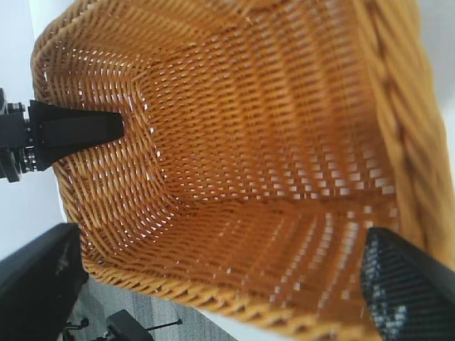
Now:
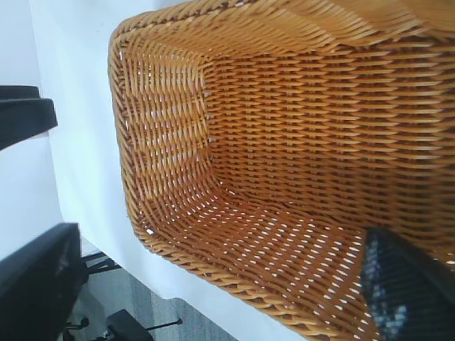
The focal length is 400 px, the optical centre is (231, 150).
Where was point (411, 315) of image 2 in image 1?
on the gripper
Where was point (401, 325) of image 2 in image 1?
on the gripper
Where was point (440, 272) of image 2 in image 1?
on the gripper
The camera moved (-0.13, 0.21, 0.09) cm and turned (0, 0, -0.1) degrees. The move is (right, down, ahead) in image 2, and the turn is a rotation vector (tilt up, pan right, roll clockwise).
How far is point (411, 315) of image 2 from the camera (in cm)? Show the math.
Match in image 1: it moves with the camera, so can't triangulate
Depth by eye ≈ 9.5 cm
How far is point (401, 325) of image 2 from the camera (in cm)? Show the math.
Match in image 1: it moves with the camera, so can't triangulate
Depth by eye ≈ 9.9 cm
